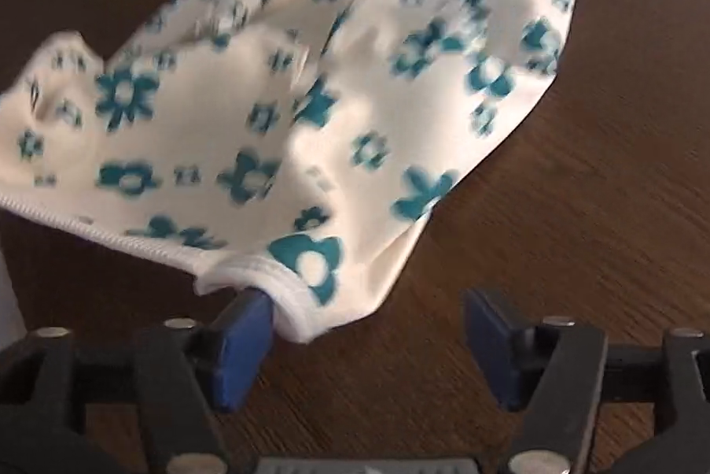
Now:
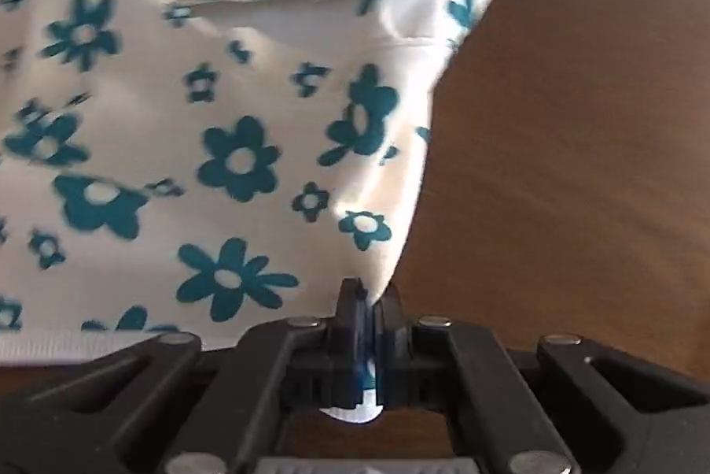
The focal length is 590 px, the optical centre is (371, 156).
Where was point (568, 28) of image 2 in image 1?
out of view
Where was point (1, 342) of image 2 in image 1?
hidden
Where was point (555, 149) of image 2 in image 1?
out of view
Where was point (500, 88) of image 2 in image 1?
[705, 215]
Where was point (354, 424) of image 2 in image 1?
out of view
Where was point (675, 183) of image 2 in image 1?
out of view
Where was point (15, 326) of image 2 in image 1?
hidden
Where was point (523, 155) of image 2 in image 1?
out of view
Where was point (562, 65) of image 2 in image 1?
out of view
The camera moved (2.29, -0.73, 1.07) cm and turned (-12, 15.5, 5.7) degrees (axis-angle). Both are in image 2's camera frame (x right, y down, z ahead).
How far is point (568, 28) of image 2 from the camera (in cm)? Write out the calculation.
In image 1: out of view, so can't triangulate
Estimated depth ~ 24.9 cm
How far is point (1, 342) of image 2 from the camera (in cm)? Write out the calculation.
In image 1: hidden, so can't triangulate
Estimated depth ~ 14.1 cm
